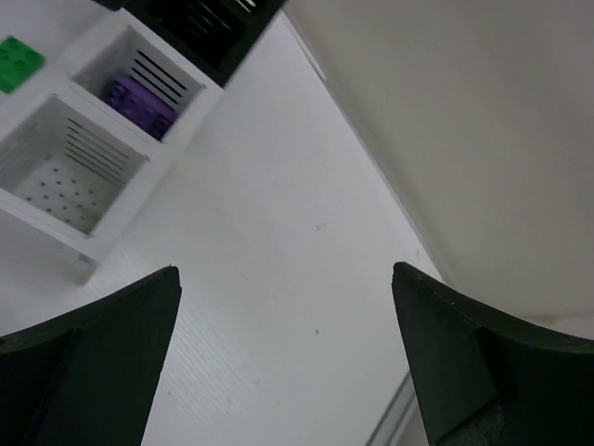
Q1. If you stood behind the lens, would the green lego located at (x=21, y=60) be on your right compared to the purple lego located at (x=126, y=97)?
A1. no

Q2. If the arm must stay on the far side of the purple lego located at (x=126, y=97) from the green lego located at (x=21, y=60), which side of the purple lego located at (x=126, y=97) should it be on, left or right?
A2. right

